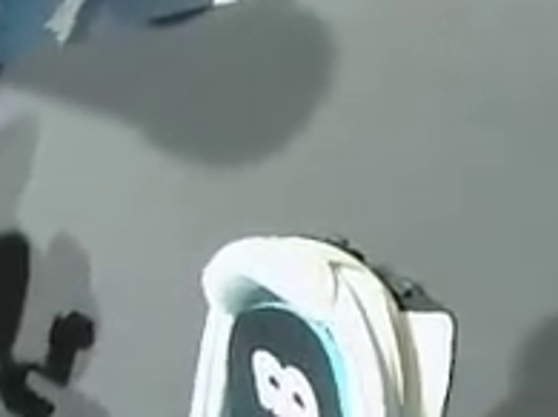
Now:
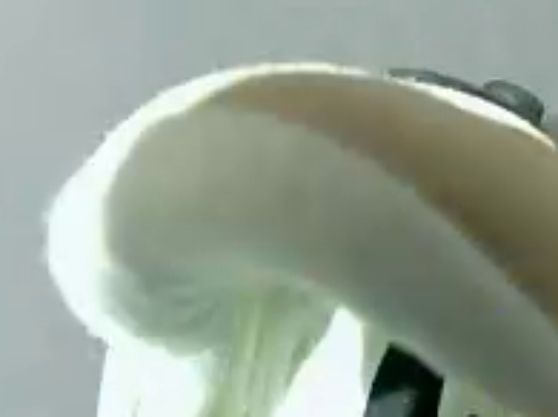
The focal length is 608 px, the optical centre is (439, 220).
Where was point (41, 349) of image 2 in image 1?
[153, 374]
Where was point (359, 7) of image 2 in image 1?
[316, 189]
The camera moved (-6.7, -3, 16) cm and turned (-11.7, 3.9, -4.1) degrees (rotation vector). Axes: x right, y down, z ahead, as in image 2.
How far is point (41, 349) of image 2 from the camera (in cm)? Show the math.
Match in image 1: (153, 374)
Lens distortion: too large to triangulate
Depth ≈ 16.6 cm
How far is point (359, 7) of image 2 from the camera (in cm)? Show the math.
Match in image 1: (316, 189)
Lens distortion: too large to triangulate
Depth ≈ 16.8 cm
